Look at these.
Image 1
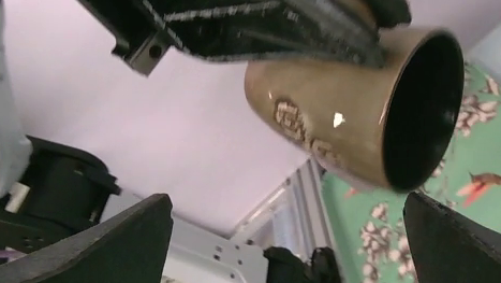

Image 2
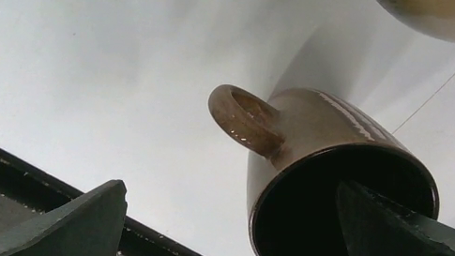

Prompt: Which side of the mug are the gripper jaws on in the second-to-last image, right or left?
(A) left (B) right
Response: (A)

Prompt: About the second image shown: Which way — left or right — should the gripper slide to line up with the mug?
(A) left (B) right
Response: (B)

